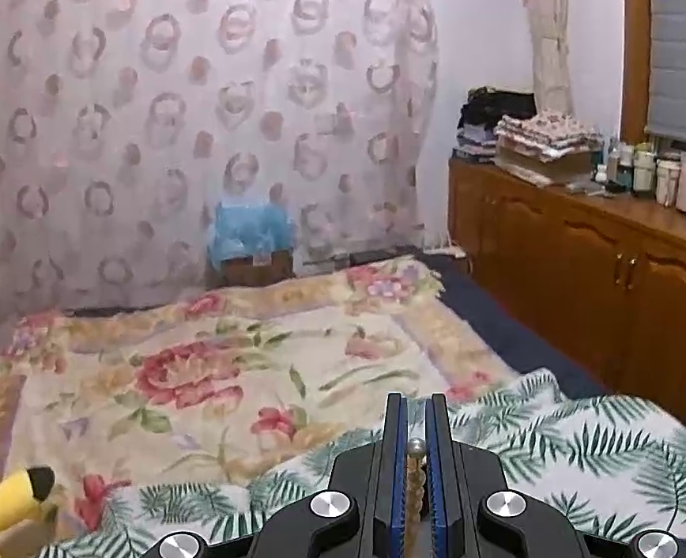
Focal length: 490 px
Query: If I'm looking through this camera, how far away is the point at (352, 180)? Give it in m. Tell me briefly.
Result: 2.17 metres or so.
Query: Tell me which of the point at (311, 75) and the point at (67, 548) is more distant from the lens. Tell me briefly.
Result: The point at (311, 75).
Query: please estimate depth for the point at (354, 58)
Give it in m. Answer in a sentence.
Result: I'd say 1.98 metres.
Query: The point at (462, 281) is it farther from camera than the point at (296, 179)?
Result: no
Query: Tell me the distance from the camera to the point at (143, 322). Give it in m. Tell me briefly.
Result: Looks like 1.34 metres.
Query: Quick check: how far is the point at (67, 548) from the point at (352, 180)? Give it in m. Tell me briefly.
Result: approx 1.97 metres
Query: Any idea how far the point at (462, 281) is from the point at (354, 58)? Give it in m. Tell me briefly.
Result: Looks like 1.14 metres.
